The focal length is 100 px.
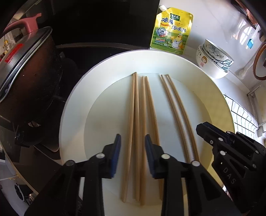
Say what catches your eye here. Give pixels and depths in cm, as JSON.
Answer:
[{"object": "white plate", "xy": [75, 103], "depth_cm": 12.1}, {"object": "yellow pouch", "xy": [171, 31], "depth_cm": 24.1}]

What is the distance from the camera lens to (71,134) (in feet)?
0.370

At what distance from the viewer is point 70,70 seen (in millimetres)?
171

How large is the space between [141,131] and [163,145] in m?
0.043

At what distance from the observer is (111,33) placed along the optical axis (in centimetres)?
24.8

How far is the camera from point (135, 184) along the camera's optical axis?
0.124m

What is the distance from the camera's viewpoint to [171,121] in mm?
171

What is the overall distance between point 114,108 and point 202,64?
29.3 cm

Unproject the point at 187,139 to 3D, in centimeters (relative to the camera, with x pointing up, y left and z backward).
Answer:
(-5.1, -9.8, -16.1)

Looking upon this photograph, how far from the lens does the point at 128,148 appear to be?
146 mm

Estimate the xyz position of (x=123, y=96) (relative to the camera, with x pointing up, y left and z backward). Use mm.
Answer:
(26, 16, -182)

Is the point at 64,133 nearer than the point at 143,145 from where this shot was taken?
Yes

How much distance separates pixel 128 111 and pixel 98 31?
0.288 meters

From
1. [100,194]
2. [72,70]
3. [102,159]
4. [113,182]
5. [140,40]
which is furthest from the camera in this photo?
[140,40]

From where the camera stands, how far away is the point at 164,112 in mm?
177

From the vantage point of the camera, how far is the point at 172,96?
187mm

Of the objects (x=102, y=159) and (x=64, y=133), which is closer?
(x=102, y=159)

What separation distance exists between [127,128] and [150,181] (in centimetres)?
9.5
